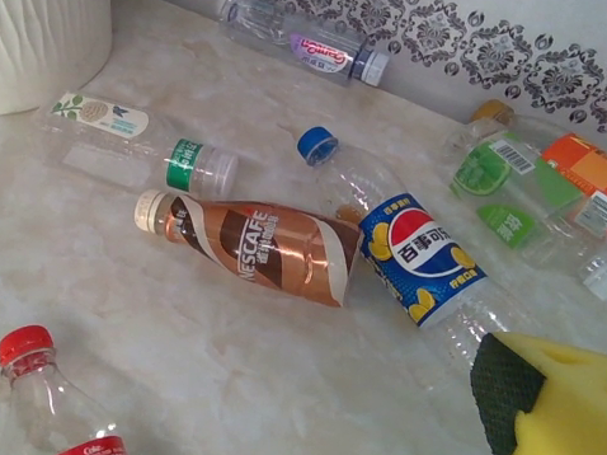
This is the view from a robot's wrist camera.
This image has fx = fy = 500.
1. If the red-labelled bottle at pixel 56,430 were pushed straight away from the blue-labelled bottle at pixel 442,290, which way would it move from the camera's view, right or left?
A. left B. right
A. left
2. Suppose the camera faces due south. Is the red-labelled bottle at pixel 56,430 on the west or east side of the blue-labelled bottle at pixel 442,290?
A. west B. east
B. east
